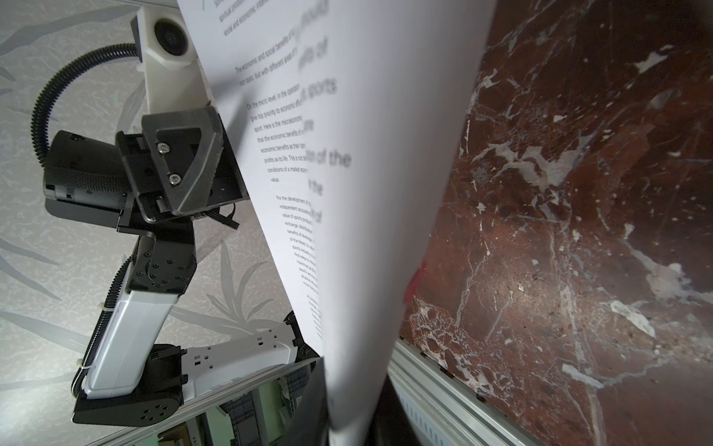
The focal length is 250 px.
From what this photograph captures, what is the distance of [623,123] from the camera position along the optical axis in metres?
0.168

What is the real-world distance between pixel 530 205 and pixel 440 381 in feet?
0.888

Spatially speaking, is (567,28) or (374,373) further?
(567,28)

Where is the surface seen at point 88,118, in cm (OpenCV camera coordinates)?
(-60.9, -23.3, 58.6)

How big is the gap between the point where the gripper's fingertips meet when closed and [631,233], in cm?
21.5

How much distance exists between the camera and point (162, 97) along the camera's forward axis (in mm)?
193

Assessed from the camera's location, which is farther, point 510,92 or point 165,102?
point 510,92

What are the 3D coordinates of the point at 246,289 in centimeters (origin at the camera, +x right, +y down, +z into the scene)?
(-32.8, 19.4, 80.4)

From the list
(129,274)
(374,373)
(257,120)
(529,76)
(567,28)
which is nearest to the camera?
(374,373)

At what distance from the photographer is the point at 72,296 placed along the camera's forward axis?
1.997 ft

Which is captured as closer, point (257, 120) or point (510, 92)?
point (257, 120)

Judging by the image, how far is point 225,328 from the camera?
0.786 metres

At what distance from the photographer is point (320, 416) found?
0.061 meters

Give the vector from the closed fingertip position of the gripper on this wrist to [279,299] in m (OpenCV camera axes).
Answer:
(-0.238, 0.188, 0.764)

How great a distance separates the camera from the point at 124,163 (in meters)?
0.182

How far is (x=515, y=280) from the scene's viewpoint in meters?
0.249

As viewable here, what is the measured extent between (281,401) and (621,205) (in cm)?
258.9

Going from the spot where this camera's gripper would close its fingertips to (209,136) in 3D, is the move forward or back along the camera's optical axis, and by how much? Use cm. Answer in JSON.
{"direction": "forward", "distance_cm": 5.3}

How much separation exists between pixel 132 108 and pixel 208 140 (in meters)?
0.690

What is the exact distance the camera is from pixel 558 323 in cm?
22.1

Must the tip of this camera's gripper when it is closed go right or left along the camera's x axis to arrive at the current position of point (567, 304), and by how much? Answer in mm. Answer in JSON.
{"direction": "right", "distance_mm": 186}

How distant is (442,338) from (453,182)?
202 mm

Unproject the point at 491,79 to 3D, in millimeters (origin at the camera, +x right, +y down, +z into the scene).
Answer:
(135, -127, 237)

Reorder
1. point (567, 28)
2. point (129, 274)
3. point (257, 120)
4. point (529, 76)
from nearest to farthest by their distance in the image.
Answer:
point (257, 120)
point (567, 28)
point (529, 76)
point (129, 274)

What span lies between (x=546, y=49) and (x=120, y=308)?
1.546 feet

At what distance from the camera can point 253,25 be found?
0.134 metres

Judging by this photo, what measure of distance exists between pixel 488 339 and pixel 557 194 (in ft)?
0.547
